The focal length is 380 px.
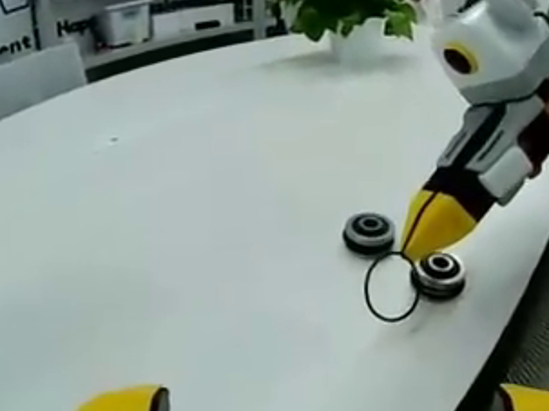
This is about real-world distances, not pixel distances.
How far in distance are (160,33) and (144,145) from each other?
2.155 m

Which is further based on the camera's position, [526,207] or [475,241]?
[526,207]

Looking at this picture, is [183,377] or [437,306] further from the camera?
[437,306]

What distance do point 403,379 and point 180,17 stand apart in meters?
2.695

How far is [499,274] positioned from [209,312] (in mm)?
231

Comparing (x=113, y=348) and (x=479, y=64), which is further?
(x=113, y=348)

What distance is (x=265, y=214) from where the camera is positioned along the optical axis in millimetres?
372

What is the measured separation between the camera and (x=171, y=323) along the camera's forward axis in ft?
0.869

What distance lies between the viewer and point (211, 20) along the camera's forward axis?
2.516 m

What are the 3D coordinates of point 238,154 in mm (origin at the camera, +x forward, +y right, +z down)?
(494, -48, -65)

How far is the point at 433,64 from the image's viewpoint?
92.3 cm

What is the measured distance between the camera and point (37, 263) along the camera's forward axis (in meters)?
0.338

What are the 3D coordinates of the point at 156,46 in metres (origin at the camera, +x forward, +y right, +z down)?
(2.192, -0.771, -0.986)

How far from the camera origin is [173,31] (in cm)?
238.0

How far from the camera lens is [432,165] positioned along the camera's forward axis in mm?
430

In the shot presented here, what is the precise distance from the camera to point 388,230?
11.93 inches

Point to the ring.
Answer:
(372, 292)

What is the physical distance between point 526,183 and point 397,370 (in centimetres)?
30.7
